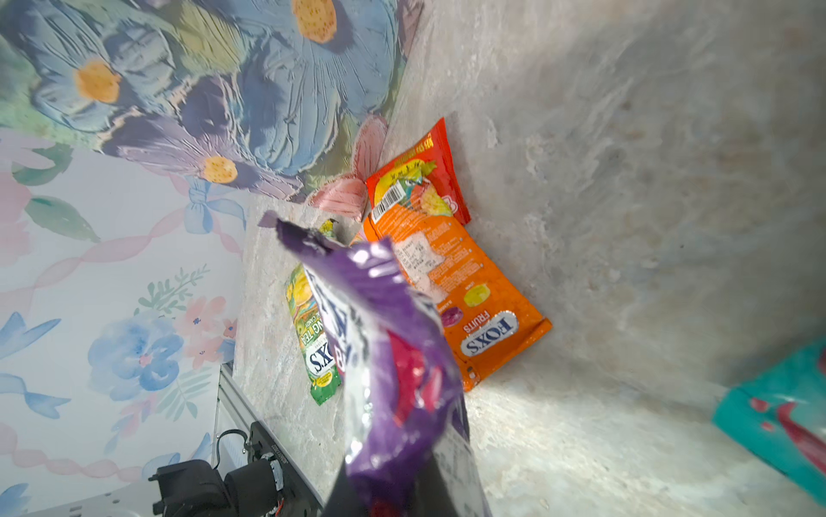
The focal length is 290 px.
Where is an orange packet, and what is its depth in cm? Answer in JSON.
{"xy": [491, 322], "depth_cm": 19.1}
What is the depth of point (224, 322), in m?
0.642
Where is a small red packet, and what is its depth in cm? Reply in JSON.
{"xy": [428, 158], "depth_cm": 24.2}
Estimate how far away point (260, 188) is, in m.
0.237
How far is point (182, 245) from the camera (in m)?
0.572
